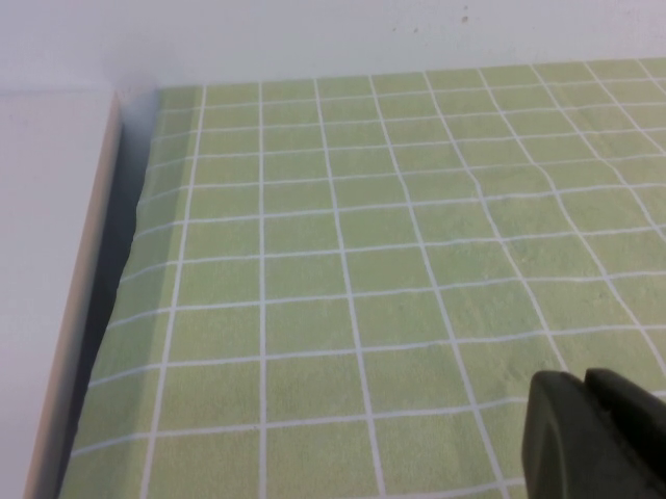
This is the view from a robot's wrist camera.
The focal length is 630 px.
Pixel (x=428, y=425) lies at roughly 12 inches from the camera.
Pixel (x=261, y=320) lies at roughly 14 inches from the camera.
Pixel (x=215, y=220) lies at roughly 17 inches from the camera.
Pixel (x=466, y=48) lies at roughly 23 inches from the camera.
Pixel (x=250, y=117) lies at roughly 21 inches from the camera.
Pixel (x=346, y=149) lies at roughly 19 inches from the camera.
